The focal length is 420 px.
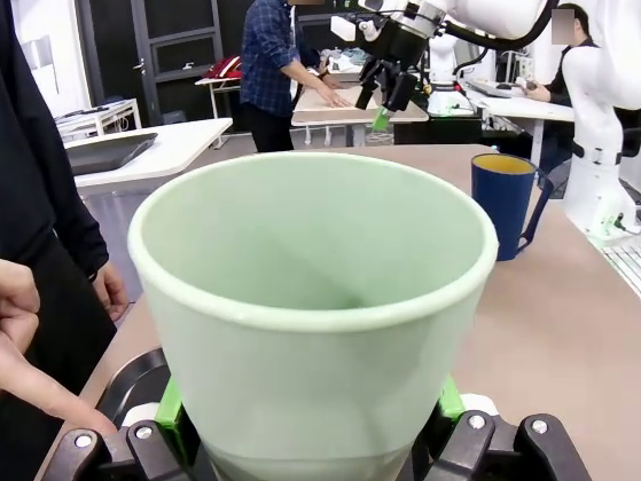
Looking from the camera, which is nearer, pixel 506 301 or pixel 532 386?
pixel 532 386

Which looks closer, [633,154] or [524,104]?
[524,104]

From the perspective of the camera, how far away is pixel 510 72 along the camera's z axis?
4.20 m

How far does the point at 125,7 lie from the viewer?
161.15 inches

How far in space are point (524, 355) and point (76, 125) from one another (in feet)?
12.89

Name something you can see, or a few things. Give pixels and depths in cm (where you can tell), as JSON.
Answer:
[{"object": "mug", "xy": [507, 204], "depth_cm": 43.4}, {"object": "tumbler", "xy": [310, 310]}]

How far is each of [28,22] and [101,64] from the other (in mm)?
1275

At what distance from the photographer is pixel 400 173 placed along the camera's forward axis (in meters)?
0.12

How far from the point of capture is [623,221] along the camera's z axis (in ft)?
2.50

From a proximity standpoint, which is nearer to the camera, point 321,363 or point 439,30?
point 321,363

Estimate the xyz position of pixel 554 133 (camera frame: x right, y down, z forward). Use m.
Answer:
(1.254, -0.577, 1.938)

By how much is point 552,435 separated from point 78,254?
590mm

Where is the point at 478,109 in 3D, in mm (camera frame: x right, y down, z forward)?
(743, -616, 1791)

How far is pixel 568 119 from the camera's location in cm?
172.4

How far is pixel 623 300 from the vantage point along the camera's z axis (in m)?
0.38

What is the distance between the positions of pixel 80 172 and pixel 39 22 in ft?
15.82

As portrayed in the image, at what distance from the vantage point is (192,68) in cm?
444.4

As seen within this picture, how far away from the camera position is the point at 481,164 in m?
0.46
